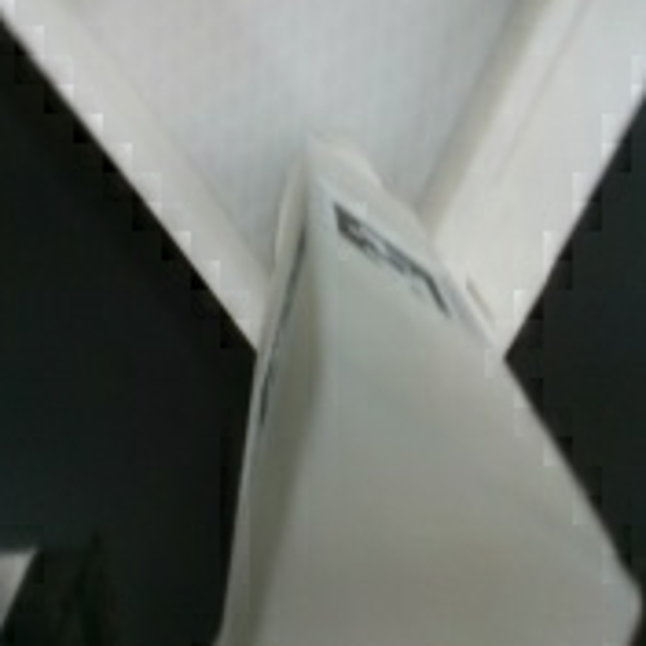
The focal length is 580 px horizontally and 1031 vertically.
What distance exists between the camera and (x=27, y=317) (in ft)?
0.614

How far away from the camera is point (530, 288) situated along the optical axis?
6.36 inches

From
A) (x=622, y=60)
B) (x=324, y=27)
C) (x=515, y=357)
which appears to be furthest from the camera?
(x=515, y=357)

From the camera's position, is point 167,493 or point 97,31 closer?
point 97,31

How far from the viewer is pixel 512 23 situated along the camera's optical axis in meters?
0.174

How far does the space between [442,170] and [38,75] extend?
0.408 ft

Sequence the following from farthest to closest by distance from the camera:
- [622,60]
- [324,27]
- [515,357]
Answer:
1. [515,357]
2. [324,27]
3. [622,60]

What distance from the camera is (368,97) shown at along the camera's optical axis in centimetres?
17.9

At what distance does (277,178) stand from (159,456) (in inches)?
2.64

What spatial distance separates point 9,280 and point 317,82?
0.344ft

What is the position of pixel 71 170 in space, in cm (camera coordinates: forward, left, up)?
(18.0, 7.9, 2.7)

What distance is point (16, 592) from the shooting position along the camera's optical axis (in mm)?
75

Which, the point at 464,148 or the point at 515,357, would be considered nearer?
the point at 464,148

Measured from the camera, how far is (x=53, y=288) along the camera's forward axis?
18.6 cm

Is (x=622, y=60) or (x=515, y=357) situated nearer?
(x=622, y=60)

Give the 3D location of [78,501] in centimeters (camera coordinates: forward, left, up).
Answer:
(19.8, 8.3, -3.4)

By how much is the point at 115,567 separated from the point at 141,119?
0.298 ft

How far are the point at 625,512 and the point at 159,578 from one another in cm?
16.3

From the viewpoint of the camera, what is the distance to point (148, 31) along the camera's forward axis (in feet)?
0.568

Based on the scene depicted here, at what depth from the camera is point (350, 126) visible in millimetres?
180

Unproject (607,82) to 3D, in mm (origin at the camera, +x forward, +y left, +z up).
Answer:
(154, -75, 36)

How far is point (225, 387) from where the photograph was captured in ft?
0.635

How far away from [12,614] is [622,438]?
192 mm
